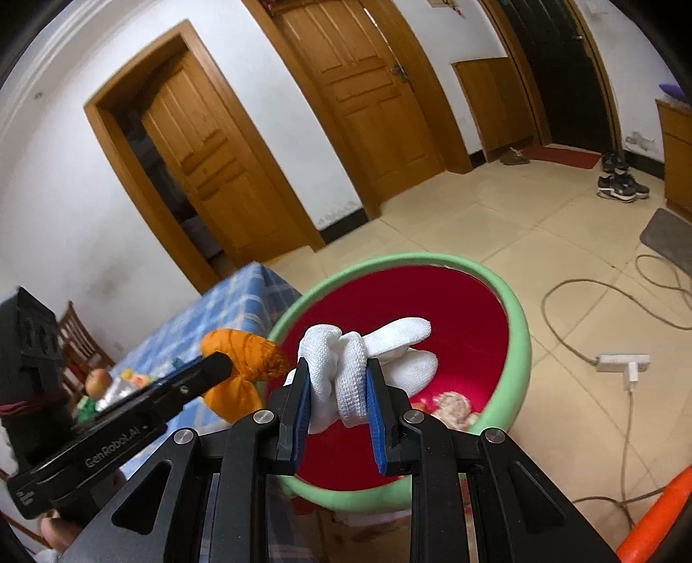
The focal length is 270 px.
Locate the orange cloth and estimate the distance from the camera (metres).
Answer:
[242,351], 0.160 metres

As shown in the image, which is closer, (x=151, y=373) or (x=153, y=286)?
(x=151, y=373)

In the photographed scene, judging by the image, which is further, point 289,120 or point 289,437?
point 289,120

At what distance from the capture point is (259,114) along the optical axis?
1.32 meters

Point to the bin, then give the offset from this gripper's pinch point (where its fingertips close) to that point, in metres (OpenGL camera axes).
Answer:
(517, 312), offset (0.113, 0.026, -0.015)

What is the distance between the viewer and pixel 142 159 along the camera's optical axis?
1.85 meters

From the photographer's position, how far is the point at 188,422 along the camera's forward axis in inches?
8.19

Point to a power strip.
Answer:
(623, 362)

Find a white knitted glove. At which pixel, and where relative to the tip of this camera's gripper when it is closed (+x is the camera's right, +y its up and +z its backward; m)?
(346,364), offset (0.002, 0.008, 0.020)

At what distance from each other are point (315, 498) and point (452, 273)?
0.713 feet

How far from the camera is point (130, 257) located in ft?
4.97

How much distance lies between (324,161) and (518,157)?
1.49 meters

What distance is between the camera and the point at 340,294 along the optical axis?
12.03 inches

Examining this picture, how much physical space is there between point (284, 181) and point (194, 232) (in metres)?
1.82

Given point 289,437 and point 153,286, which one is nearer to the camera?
point 289,437

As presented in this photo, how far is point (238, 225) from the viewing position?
2029mm

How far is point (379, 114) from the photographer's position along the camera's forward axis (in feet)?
5.52

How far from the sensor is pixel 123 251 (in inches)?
58.10

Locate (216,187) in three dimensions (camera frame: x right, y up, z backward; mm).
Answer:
(-975, 860, -1829)

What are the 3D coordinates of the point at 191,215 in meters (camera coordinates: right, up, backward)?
(-1.733, 0.945, -2.687)

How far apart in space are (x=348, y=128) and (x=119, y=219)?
1.79 metres
